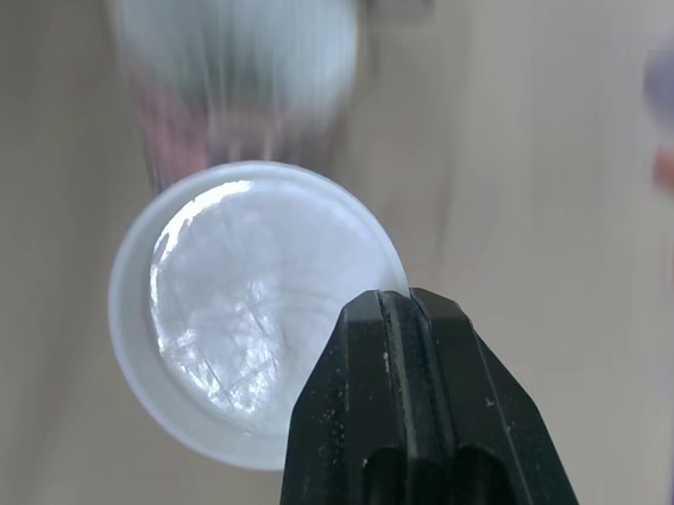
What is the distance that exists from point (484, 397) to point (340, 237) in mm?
62

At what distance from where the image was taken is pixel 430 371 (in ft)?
0.215

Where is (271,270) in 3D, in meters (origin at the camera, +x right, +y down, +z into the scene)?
(-0.016, 0.004, 0.116)

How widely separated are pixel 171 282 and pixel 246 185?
0.098ft

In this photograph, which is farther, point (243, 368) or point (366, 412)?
point (243, 368)

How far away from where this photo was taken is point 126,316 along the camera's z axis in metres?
0.110

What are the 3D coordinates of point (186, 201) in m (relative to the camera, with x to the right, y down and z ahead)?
(-0.037, -0.013, 0.115)

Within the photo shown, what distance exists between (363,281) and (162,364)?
2.05 inches

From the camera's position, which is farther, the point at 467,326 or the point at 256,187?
the point at 256,187

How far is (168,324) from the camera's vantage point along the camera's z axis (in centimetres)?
11.4

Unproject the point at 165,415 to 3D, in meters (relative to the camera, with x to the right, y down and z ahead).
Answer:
(-0.039, 0.037, 0.107)

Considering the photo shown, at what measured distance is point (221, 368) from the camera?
0.114m

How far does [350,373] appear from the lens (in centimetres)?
6.5

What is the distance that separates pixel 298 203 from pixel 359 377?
6.1 centimetres

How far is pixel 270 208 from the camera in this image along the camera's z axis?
11.6 centimetres

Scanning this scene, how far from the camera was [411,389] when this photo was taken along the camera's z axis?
2.51 inches

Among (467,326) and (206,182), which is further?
(206,182)

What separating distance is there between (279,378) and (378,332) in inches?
2.01

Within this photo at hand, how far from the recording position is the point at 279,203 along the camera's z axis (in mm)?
116

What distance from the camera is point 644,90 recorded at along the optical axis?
0.399 metres
